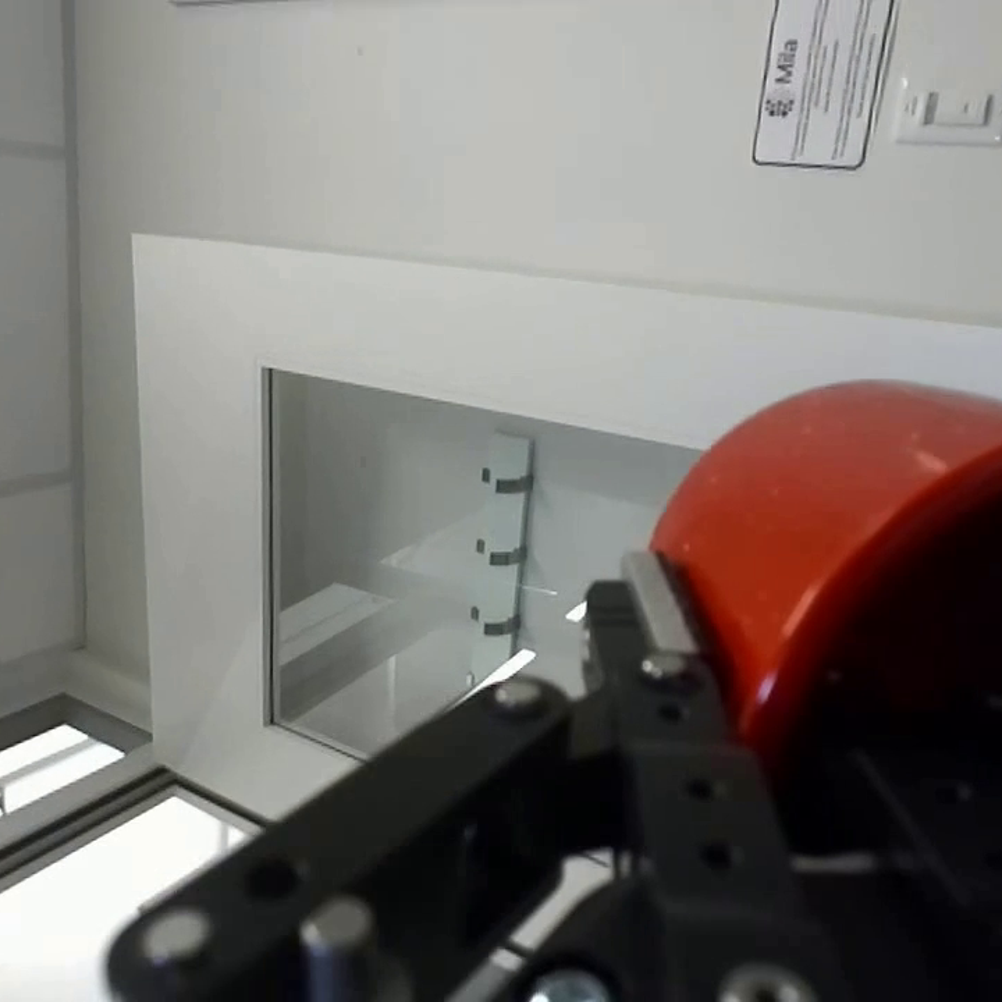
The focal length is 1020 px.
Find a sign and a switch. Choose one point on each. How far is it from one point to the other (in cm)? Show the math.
Sign: at (821, 85), depth ≈ 130.4 cm
Switch: at (958, 112), depth ≈ 122.5 cm
Offset in the image plane ≈ 15.2 cm
Depth offset = 130.4 - 122.5 = 7.9 cm
Straight-line distance = sqrt(offset in the image plane^2 + depth offset^2) = sqrt(15.2^2 + 7.9^2) = 17.1 cm
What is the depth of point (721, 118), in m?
1.379
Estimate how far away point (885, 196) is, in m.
1.285
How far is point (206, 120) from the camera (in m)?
1.910
